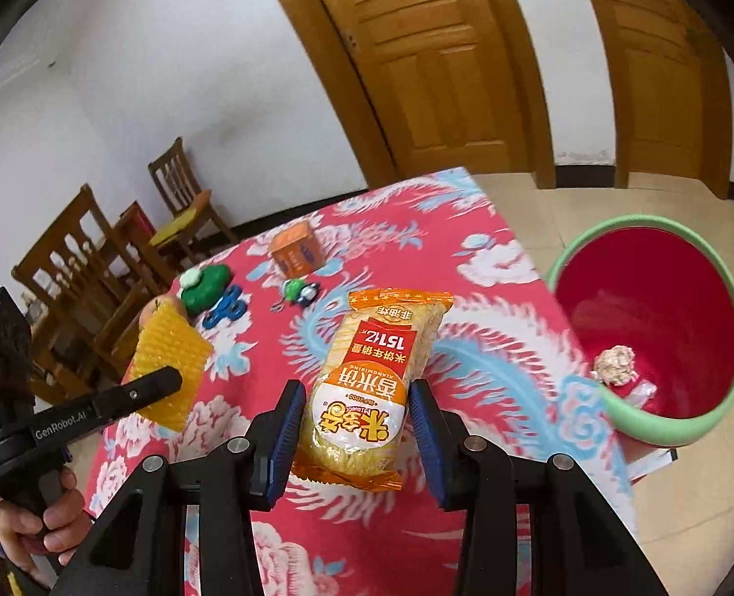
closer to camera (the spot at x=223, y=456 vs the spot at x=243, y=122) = spot at x=223, y=456
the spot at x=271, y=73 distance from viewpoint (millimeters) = 1132
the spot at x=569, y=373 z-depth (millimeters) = 148
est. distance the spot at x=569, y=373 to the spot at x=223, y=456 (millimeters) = 182
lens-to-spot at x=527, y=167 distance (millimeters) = 1365
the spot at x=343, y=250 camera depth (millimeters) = 340
